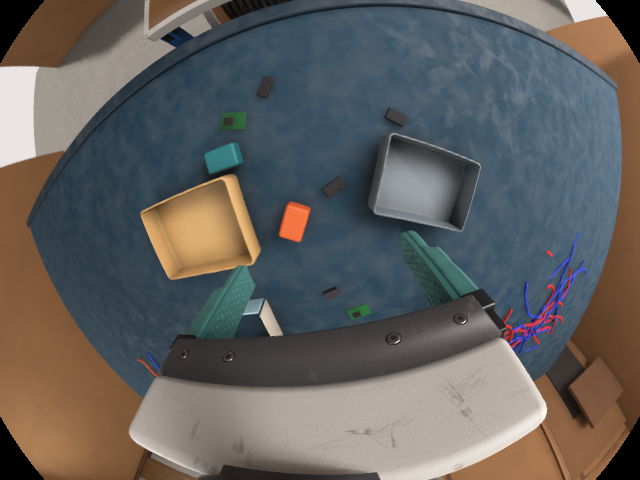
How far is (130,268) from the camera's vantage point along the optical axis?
448 mm

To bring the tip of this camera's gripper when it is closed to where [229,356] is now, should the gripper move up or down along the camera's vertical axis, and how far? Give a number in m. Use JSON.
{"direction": "down", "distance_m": 0.022}

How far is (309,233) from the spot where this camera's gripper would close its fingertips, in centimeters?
25.3

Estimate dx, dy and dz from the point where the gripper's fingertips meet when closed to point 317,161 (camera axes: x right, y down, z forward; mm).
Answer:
(-7, -146, 200)

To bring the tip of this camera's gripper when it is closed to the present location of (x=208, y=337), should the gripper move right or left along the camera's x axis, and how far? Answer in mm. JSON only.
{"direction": "left", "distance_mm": 57}

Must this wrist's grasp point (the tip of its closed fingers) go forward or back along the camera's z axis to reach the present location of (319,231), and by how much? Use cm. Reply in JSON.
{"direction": "forward", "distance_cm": 24.9}

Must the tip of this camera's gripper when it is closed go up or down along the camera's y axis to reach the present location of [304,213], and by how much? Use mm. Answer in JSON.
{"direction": "up", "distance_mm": 58}

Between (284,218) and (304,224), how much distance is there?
3.5 cm

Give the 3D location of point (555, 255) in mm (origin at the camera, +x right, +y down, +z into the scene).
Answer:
(766, 50, 418)

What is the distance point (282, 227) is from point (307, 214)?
48 millimetres

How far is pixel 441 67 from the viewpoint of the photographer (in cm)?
27.1

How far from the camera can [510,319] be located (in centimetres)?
51.2

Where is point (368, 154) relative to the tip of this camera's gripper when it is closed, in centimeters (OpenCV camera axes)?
(7.9, -15.9, 19.4)

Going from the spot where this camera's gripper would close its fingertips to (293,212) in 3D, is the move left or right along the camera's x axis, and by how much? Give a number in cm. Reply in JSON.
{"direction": "left", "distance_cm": 4.6}

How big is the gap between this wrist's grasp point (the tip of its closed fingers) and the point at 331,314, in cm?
36.1

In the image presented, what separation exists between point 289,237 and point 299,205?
57 mm

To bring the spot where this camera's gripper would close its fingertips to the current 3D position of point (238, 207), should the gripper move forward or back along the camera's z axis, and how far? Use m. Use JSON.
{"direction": "forward", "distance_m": 0.194}

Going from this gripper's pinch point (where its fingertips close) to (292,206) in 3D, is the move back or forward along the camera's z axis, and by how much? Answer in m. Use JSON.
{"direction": "forward", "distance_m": 0.203}

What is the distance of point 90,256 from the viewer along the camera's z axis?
441 millimetres

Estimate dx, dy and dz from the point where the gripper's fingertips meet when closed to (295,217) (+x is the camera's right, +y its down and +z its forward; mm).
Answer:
(-43, -52, 208)
